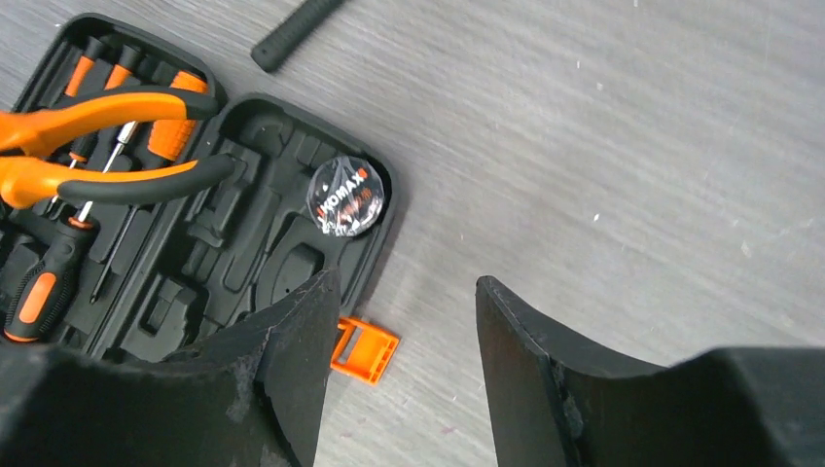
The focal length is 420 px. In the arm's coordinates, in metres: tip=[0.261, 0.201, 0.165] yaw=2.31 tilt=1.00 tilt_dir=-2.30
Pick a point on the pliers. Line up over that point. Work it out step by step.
Pliers: at (35, 131)
Going straight down, the gripper lands at: (441, 282)
Offset right in the picture ≈ -0.161 m
Offset up in the picture ≈ 0.063 m
Picture right, in the arm's axes = (cos(yaw), sin(yaw)) = (cos(2.31), sin(2.31)) = (-0.674, 0.739)
Picture up, in the arm's axes = (-sin(yaw), cos(yaw)) = (-0.739, -0.674)
Move = offset right * picture right + offset up * picture up = -0.161 * (-0.674, 0.739) + 0.063 * (-0.739, -0.674) = (0.062, -0.161) m
Goal = tip + move = (0.261, 0.201) + (0.062, -0.161) = (0.323, 0.040) m
Distance to move = sqrt(0.062^2 + (-0.161)^2) = 0.173 m
Lined up to begin with (within 0.02 m)? 0.173 >= 0.02, so no
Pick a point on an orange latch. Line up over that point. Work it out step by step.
Orange latch: at (362, 365)
Going straight down, the gripper lands at: (441, 282)
Offset right in the picture ≈ -0.055 m
Offset up in the picture ≈ -0.057 m
Picture right, in the arm's axes = (cos(yaw), sin(yaw)) = (cos(2.31), sin(2.31)) = (-0.674, 0.739)
Picture up, in the arm's axes = (-sin(yaw), cos(yaw)) = (-0.739, -0.674)
Move = offset right * picture right + offset up * picture up = -0.055 * (-0.674, 0.739) + (-0.057) * (-0.739, -0.674) = (0.079, -0.002) m
Goal = tip + move = (0.261, 0.201) + (0.079, -0.002) = (0.340, 0.199) m
Distance to move = sqrt(0.079^2 + (-0.002)^2) = 0.079 m
Lined up to begin with (within 0.02 m)? 0.079 >= 0.02, so no
